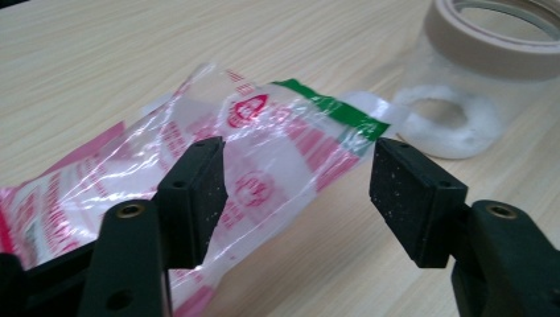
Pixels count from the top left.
Q1. What's the spatial distance between the spot at <325, 296> and the plastic bag at <264, 152> in centimetres? Round it.
A1. around 9cm

Q2. What's the spatial distance between the spot at <441, 61> and the spot at <143, 193> in centimetres? Round it.
A2. around 18cm

Q3. What's the spatial distance between the spot at <536, 66> and the spot at <252, 29> in centimetres? Round it.
A3. around 25cm

Q4. What's the spatial distance between the spot at <177, 57> and the spot at <552, 159> in centimetres? Round it.
A4. around 33cm

